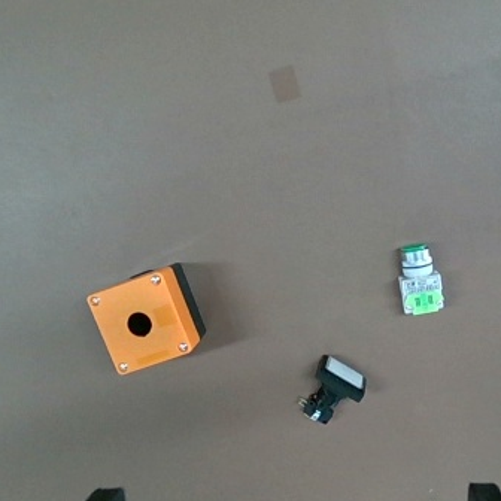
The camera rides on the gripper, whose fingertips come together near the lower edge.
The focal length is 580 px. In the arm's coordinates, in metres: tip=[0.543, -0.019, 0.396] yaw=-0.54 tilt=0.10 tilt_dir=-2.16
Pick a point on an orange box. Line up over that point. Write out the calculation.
Orange box: at (148, 319)
Spot straight below the gripper: (328, 269)
Gap right in the image ≈ -0.158 m
Gap up in the image ≈ -0.033 m
Image right, in the arm's axes = (cos(yaw), sin(yaw)) = (cos(-0.54), sin(-0.54)) = (0.858, -0.514)
Image up, in the arm's axes = (-sin(yaw), cos(yaw)) = (0.514, 0.858)
Move = gap right × image right + gap up × image up = -0.158 × (0.858, -0.514) + (-0.033) × (0.514, 0.858) = (-0.153, 0.053) m
New position = tip + move = (0.543, -0.019) + (-0.153, 0.053) = (0.390, 0.034) m
Length of the move = √((-0.153)² + 0.053²) = 0.162 m
Already lined up (within 0.02 m)? 0.162 ≥ 0.02, so no
